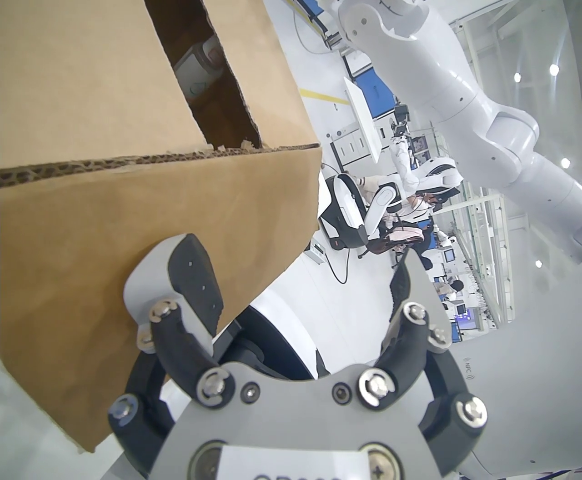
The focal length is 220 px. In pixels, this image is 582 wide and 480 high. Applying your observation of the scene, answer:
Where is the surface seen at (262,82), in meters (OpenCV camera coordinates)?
(-0.034, -0.151, 0.203)

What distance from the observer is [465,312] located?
5.134m

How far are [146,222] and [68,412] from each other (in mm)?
82

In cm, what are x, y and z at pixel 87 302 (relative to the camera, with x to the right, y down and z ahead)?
(-7.9, 2.3, 7.7)

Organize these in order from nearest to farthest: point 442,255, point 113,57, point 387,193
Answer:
point 113,57 < point 387,193 < point 442,255

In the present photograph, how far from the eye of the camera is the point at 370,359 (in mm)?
2309

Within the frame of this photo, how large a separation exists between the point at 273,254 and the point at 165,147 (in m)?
0.123

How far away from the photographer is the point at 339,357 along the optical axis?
1.787 metres

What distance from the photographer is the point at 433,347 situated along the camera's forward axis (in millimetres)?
76

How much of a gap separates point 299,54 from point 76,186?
369.2cm

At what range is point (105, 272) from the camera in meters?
0.081

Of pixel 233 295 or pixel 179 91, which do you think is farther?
pixel 233 295

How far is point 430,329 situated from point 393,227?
3.030 meters

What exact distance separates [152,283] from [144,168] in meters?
0.048

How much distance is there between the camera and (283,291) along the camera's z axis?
56.04 inches

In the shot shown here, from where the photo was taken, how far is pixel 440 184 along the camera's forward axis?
5.159 ft

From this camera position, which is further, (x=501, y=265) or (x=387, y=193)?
(x=501, y=265)

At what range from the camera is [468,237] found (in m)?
5.734

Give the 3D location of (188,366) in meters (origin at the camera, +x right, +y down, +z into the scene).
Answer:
(-0.033, 0.039, 0.064)

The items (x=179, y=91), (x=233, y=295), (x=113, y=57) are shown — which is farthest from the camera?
(x=233, y=295)

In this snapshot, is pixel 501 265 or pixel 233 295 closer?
pixel 233 295

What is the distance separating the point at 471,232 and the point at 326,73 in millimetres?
5388

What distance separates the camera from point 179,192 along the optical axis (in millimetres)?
104
